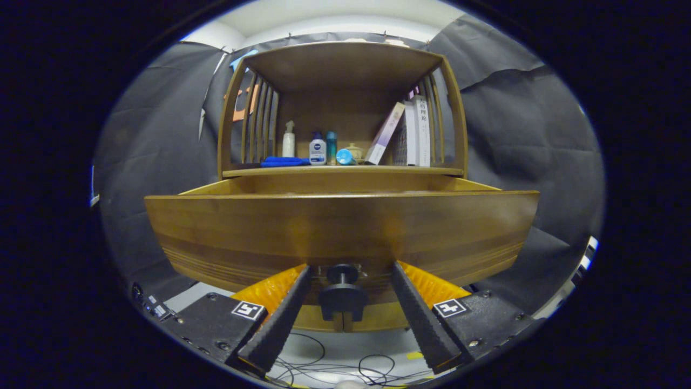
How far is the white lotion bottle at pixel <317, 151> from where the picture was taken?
~60.5 cm
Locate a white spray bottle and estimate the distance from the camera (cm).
<289, 141>, 58.5 cm
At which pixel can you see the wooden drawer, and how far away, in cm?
<340, 226>, 13.1 cm
